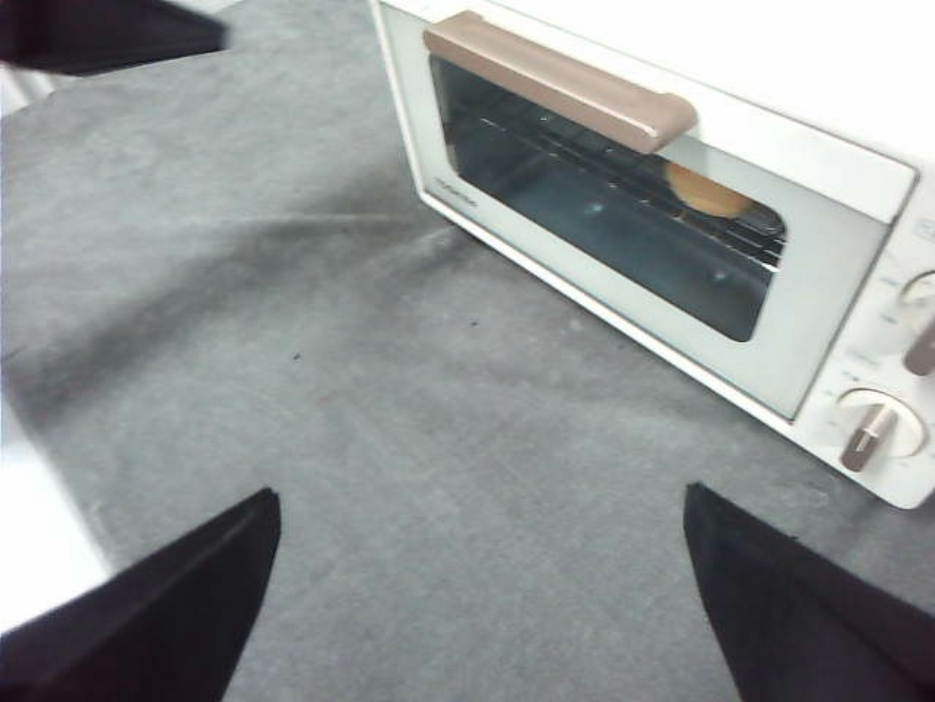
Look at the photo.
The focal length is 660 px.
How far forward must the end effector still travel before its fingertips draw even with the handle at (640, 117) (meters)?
Something like 0.156 m.

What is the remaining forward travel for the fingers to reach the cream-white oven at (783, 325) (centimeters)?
18.0 cm more.

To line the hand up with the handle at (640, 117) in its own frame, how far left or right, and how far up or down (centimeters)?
To center the handle at (640, 117) on the tool axis, the gripper moves 5.9 cm right and 6.3 cm up.

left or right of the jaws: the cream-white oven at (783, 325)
right

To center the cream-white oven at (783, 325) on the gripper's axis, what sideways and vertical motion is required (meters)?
It's 0.138 m right and 0.027 m down in the gripper's frame.

